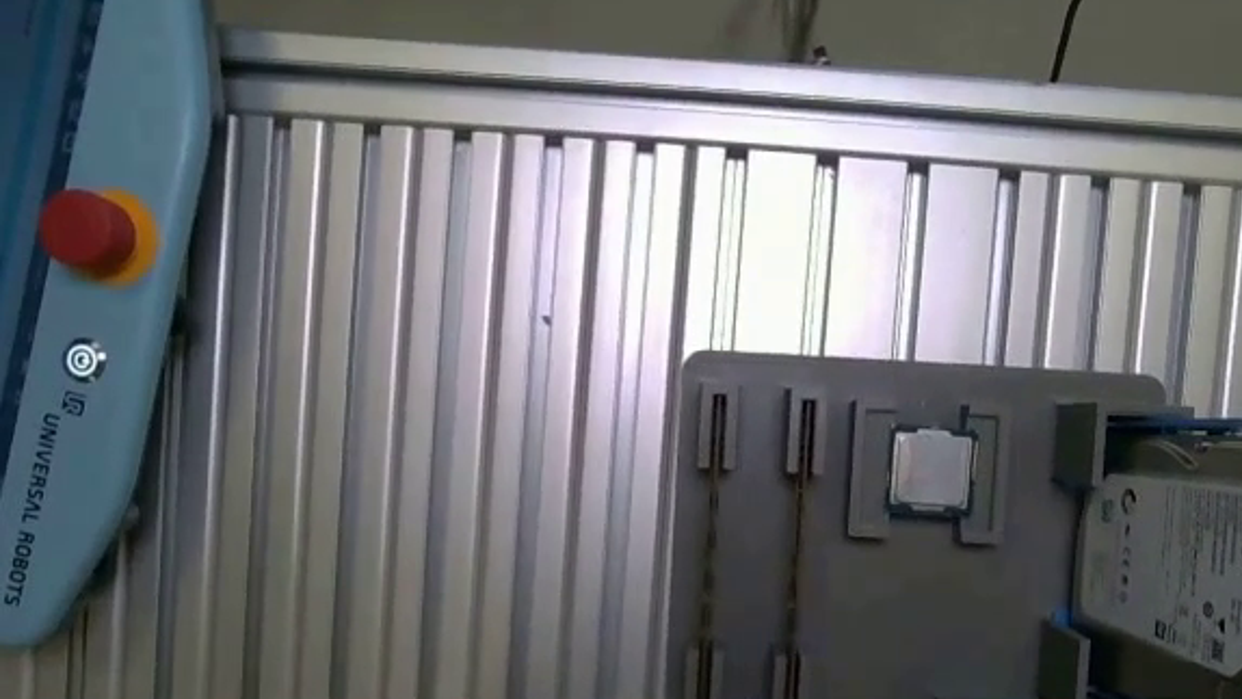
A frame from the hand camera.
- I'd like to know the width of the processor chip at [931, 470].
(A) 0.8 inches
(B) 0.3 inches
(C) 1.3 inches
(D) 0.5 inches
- C
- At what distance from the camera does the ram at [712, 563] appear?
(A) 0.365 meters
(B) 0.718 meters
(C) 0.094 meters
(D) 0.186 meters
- A
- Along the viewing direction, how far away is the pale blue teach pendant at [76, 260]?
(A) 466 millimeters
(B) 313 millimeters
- B
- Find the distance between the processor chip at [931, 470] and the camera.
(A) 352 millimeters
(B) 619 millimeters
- A
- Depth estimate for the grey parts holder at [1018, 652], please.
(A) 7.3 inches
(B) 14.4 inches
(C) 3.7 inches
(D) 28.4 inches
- B
